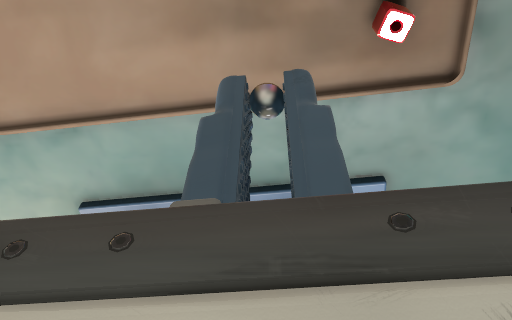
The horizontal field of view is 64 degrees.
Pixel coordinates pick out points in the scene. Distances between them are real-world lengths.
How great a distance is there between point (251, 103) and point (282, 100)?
0.039 ft

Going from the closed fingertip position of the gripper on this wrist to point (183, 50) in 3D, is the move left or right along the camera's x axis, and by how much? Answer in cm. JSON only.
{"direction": "left", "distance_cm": 4.1}

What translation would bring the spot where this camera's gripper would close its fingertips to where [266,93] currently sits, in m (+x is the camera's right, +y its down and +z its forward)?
(0.000, 0.001, -0.010)

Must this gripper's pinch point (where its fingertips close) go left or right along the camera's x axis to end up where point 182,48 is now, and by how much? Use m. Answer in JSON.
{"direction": "left", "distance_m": 0.041}

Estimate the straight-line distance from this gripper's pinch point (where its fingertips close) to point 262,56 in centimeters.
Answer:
5.2

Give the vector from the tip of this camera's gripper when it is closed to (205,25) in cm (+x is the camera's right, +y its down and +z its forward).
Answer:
(-2.9, -4.0, 3.6)

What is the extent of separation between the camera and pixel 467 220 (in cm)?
6.9

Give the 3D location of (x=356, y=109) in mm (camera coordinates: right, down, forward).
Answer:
(56, -28, 228)

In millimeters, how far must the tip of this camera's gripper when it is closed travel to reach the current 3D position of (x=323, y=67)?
61

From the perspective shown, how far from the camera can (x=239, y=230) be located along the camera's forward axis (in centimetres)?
7.3

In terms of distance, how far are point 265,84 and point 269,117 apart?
1.3cm

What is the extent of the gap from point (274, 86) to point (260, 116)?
0.041 ft

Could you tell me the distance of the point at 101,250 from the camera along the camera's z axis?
2.90 inches

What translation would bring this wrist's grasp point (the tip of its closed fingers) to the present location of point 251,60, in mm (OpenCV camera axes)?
(-7, -25, 46)

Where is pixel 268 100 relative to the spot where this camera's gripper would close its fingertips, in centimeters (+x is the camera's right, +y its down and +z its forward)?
(0.0, 0.4, -1.0)

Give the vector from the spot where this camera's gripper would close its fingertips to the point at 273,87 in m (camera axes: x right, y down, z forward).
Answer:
(0.002, -0.002, -0.008)

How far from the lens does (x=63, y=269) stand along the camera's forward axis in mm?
71

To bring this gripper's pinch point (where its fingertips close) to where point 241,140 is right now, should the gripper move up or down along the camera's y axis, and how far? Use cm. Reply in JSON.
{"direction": "down", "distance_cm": 2.0}

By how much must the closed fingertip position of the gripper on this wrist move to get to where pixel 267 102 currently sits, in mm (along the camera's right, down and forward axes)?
(0, 4, -10)

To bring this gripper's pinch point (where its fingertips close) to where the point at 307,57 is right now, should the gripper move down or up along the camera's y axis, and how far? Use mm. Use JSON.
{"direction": "up", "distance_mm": 26}
